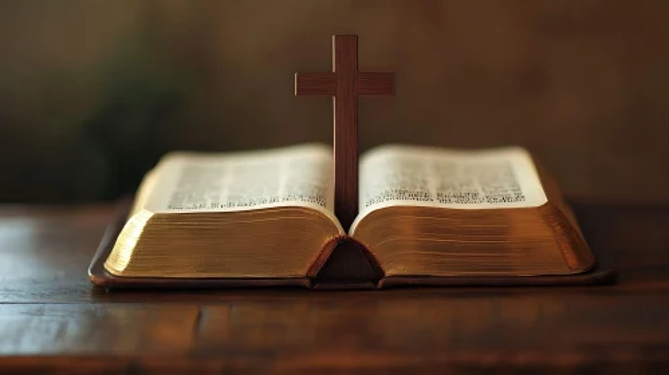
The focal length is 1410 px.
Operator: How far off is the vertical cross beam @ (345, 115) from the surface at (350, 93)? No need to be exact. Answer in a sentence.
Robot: The distance is about 15 mm.
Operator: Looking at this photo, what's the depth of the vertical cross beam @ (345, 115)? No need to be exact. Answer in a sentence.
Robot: It's roughly 873 mm from the lens.
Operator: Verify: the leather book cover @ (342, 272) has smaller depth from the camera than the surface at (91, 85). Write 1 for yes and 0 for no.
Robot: 1
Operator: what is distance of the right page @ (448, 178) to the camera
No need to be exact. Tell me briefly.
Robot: Around 929 mm.
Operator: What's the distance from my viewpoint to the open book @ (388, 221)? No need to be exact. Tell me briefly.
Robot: Maybe 853 mm.
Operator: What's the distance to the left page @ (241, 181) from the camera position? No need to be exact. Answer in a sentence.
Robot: The depth is 935 mm.
